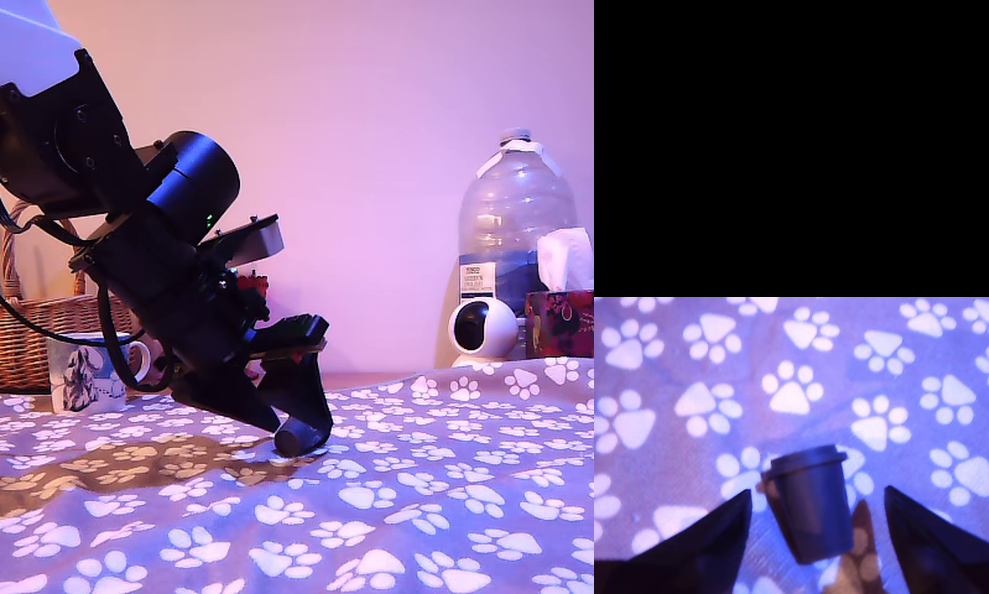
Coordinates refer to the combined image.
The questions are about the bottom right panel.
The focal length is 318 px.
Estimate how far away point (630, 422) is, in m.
0.153
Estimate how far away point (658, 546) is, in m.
0.085
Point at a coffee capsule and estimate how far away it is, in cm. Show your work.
Position in the image: (813, 503)
Edge pixels: (801, 451), (830, 557)
Size in pixels = √((830 - 801)² + (557 - 451)²) = 110 px
True size ≈ 4.1 cm
Depth = focal length × true size / size in pixels = 318 × 4.1 / 110 = 11.9 cm
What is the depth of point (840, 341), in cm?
18.6
